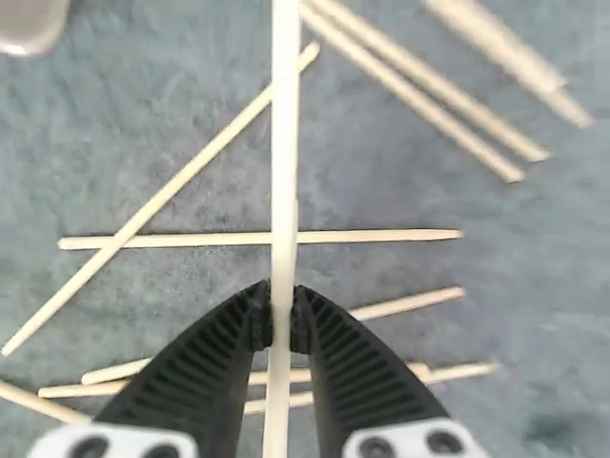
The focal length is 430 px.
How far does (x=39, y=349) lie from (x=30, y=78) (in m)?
0.122

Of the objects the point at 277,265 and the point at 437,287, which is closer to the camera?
the point at 277,265

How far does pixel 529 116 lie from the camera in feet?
0.768

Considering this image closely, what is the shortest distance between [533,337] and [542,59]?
0.154m

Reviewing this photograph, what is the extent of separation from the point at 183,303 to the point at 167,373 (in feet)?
0.408

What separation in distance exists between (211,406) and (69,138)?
0.513ft

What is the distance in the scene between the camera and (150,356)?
0.695 feet

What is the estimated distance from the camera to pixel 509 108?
231 mm

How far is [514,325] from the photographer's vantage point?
0.814 feet

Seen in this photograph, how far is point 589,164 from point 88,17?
0.874 ft

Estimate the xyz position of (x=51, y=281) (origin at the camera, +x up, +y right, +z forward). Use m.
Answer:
(-0.026, -0.114, 0.199)

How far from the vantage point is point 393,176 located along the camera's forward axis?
22.5 cm

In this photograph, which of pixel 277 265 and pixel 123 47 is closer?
pixel 277 265

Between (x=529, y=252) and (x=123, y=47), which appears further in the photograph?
(x=529, y=252)

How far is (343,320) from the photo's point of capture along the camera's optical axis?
11.3cm

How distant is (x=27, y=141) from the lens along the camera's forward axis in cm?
19.0

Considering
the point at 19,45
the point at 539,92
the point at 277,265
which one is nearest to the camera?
the point at 277,265

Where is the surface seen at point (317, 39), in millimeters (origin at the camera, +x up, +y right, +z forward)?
(89, 9, 209)

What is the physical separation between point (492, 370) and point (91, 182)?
0.235 meters

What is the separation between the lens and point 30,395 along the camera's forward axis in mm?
203

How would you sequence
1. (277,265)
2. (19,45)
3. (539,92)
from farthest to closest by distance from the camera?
1. (539,92)
2. (19,45)
3. (277,265)

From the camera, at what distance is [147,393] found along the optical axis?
8.6 cm

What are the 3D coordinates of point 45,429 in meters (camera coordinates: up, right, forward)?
(-0.099, -0.123, 0.208)
